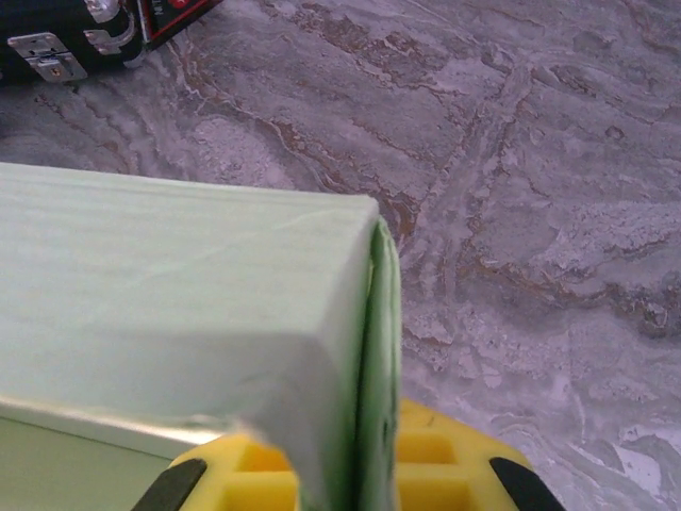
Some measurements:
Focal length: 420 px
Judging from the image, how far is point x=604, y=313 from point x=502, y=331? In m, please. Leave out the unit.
0.075
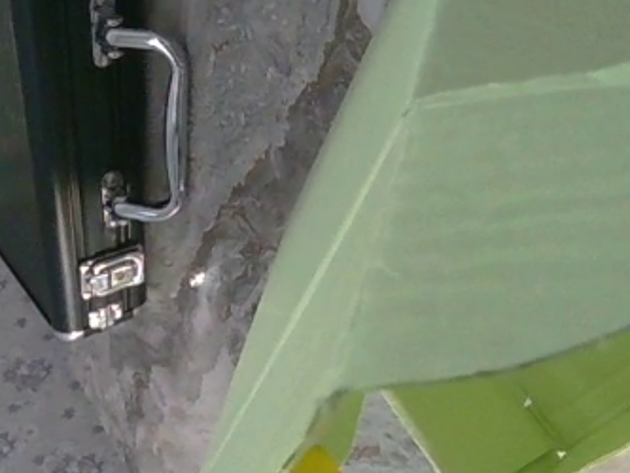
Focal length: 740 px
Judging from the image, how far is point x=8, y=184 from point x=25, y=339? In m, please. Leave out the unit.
0.377
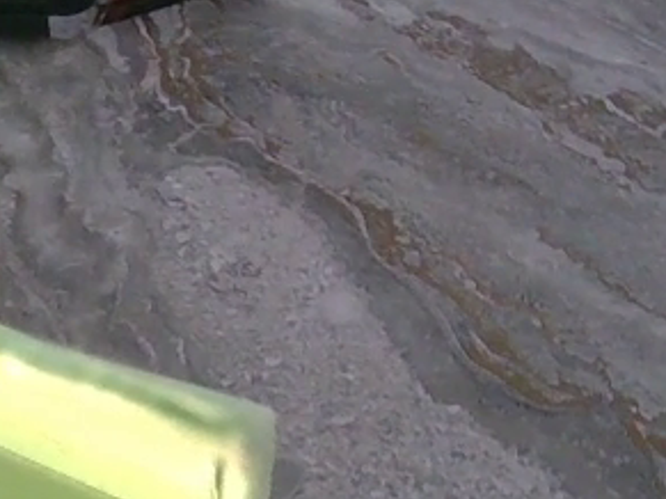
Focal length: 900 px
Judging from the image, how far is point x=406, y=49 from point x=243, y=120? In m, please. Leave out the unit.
0.071
